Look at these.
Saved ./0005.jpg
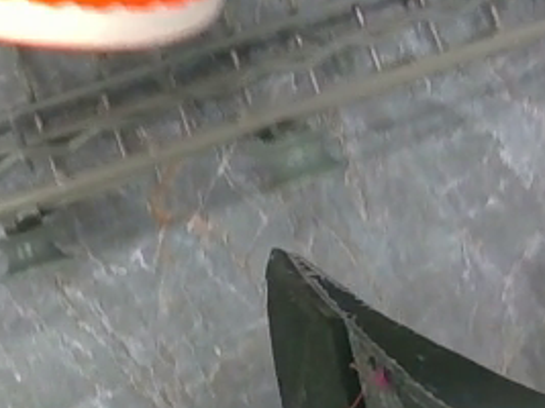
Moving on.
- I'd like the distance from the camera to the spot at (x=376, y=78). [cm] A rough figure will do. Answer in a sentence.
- The range from the camera to the spot at (x=376, y=78) is 25 centimeters.
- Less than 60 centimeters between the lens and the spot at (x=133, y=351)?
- yep
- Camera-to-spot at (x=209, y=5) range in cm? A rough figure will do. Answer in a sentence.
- The photo places the spot at (x=209, y=5) at a depth of 19 centimeters.
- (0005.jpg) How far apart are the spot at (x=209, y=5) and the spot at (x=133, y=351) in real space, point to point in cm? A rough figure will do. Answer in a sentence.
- Going straight from the spot at (x=209, y=5) to the spot at (x=133, y=351) covers 18 centimeters.
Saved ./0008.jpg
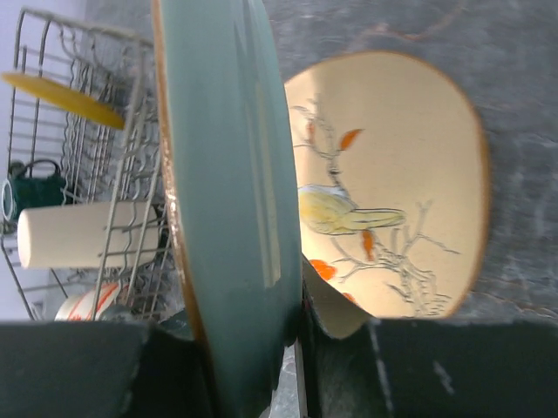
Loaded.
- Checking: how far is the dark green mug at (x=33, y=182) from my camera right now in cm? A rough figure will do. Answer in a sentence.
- The dark green mug at (x=33, y=182) sits 60 centimeters from the camera.
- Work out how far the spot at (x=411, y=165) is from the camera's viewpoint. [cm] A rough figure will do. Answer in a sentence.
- The distance between the lens and the spot at (x=411, y=165) is 22 centimeters.
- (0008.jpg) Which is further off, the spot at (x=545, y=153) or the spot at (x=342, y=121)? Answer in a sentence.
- Comparing the spot at (x=545, y=153) with the spot at (x=342, y=121), the object at greater depth is the spot at (x=342, y=121).
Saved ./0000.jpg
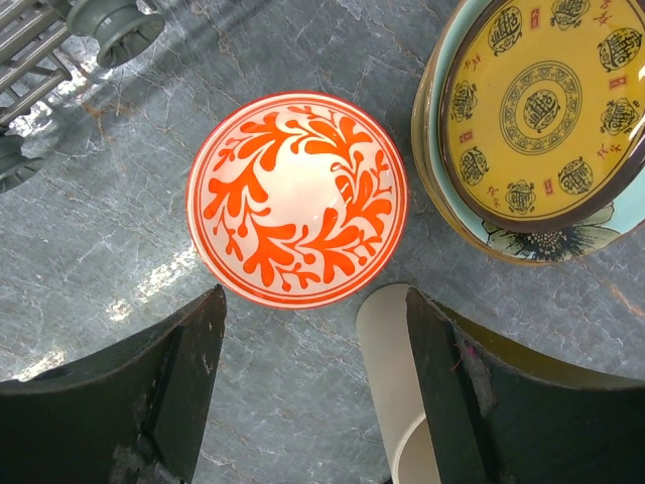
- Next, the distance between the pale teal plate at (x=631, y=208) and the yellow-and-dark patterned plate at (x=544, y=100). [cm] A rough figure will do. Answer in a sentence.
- In the real scene, the pale teal plate at (x=631, y=208) and the yellow-and-dark patterned plate at (x=544, y=100) are separated by 10 centimeters, point to point.
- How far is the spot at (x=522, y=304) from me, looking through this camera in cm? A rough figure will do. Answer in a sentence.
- Measured from the camera, the spot at (x=522, y=304) is 32 centimeters away.
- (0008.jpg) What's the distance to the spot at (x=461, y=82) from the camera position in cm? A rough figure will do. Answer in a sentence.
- The camera is separated from the spot at (x=461, y=82) by 21 centimeters.
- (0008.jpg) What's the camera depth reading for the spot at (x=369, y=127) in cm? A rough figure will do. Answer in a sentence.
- The spot at (x=369, y=127) appears at a camera distance of 24 centimeters.
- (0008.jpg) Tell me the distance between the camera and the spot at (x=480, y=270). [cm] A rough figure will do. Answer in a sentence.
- The spot at (x=480, y=270) appears at a camera distance of 20 centimeters.
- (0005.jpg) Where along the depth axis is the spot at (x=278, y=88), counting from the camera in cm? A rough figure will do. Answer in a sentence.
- The spot at (x=278, y=88) is at a depth of 35 centimeters.
